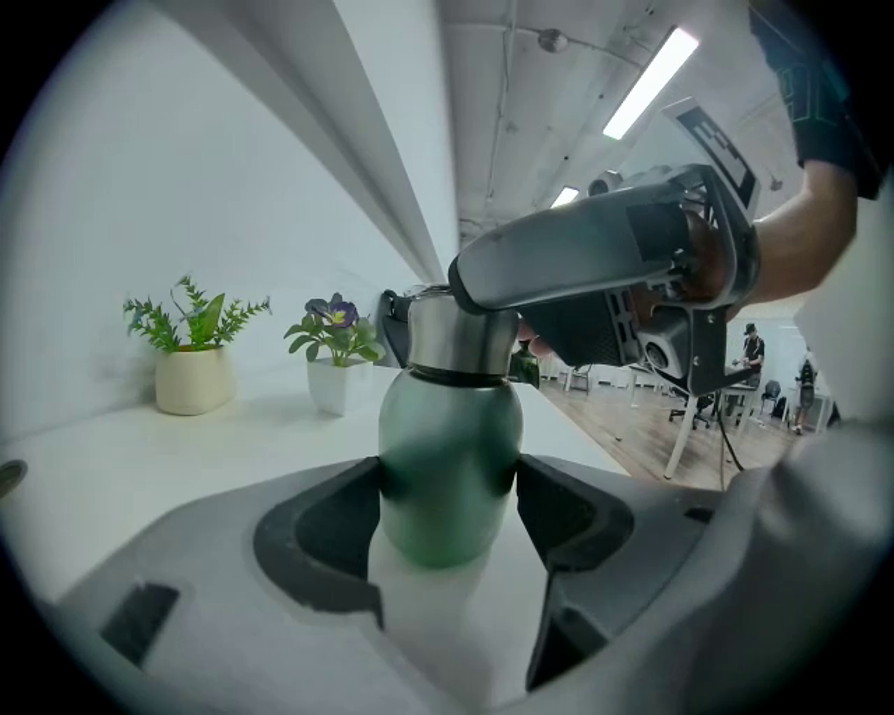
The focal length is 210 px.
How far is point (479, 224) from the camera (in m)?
3.97
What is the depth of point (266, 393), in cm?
28.7
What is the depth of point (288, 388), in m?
0.33
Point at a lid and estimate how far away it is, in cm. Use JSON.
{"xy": [451, 338], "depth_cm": 7.5}
